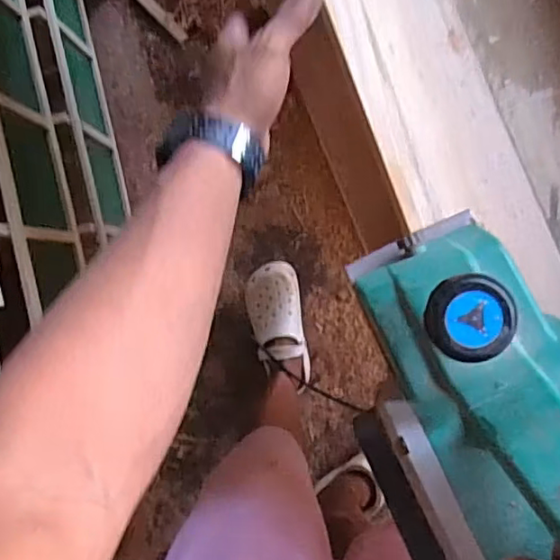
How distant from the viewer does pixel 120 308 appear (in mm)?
303

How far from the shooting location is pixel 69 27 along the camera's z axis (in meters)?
1.238

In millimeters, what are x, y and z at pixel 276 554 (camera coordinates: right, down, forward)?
(-3, 271, 583)

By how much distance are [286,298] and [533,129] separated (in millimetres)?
831

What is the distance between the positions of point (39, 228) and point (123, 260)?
67.3 cm

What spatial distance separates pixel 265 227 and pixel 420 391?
41.69 inches

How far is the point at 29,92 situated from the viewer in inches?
40.79

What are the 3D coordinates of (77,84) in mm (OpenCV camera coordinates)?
(-438, -425, 1256)

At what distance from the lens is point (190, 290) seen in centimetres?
33.8

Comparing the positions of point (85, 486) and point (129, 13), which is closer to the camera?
point (85, 486)

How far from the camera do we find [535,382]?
316 millimetres

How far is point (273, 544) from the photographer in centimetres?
59.5

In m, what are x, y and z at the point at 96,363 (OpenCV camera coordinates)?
(-0.089, 0.040, 0.284)

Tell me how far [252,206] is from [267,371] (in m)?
0.390

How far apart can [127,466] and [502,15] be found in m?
0.430

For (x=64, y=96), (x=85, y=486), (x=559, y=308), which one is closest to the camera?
(x=85, y=486)

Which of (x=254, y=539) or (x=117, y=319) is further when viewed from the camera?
(x=254, y=539)

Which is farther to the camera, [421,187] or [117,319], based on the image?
[421,187]

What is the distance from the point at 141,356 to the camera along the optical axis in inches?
11.52

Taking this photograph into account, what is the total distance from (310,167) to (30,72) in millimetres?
605

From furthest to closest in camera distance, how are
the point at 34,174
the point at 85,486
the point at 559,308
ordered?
the point at 34,174 > the point at 559,308 > the point at 85,486

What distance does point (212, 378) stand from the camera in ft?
4.509

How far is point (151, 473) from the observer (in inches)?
12.11
